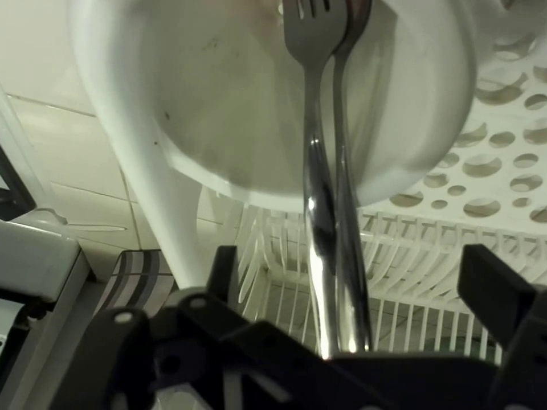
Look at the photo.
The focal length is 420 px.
**Say the depth of the spot at pixel column 362, row 196. Answer in a sentence.**
From the lens, the spot at pixel column 362, row 196 is about 17.1 centimeters away.

**Estimate how far from the lens the spot at pixel column 159, row 349 is. Answer in a sentence.**
The distance from the camera to the spot at pixel column 159, row 349 is 11.0 centimeters.

**the depth at the spot at pixel column 375, row 298? Answer in a sentence.**
From the lens, the spot at pixel column 375, row 298 is about 44.3 centimeters away.

**Which one is more distant from the lens: the spot at pixel column 423, row 58 or the spot at pixel column 519, row 45? Answer in a sentence.**
Between the spot at pixel column 423, row 58 and the spot at pixel column 519, row 45, the more distant from the lens is the spot at pixel column 519, row 45.

**If you measured from the camera, would the spot at pixel column 431, row 186 or the spot at pixel column 275, row 363 be closer? Answer in a sentence.**
Between the spot at pixel column 431, row 186 and the spot at pixel column 275, row 363, the one more in the foreground is the spot at pixel column 275, row 363.

**The spot at pixel column 159, row 349 to the spot at pixel column 375, row 298, how far? Answer in a sentence.**
In the real scene, the spot at pixel column 159, row 349 and the spot at pixel column 375, row 298 are separated by 36.6 centimeters, point to point.

**The spot at pixel column 362, row 196 and the spot at pixel column 519, row 45: distance? Answer in a sentence.**
In the real scene, the spot at pixel column 362, row 196 and the spot at pixel column 519, row 45 are separated by 12.5 centimeters, point to point.

